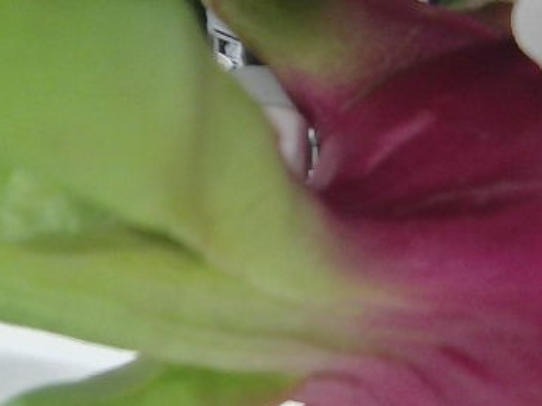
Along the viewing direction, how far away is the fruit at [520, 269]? It's roughly 16.2 centimeters from the lens.
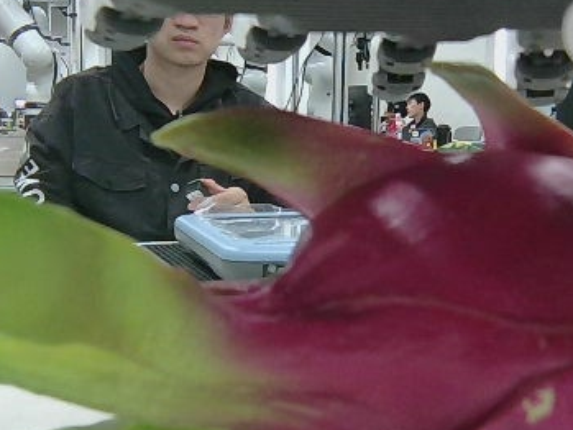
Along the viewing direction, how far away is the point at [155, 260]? It's roughly 13.1 centimeters from the lens.
